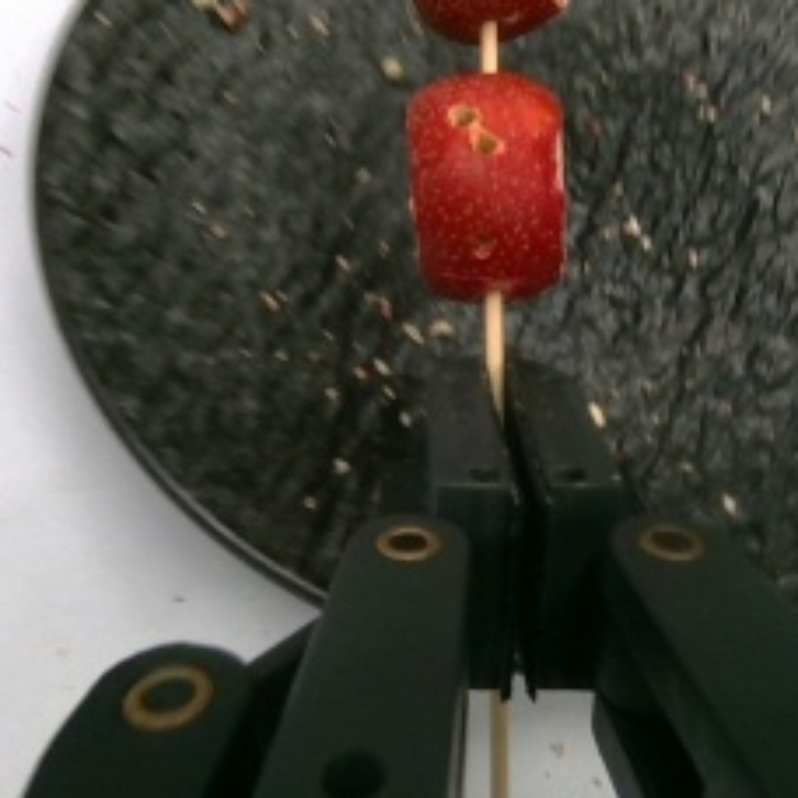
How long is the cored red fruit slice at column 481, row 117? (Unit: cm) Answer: 2.6
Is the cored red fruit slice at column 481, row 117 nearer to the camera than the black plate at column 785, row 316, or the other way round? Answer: cored red fruit slice
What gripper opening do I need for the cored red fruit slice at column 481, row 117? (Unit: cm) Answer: 1.8
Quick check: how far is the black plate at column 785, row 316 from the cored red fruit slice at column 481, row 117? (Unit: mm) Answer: 104
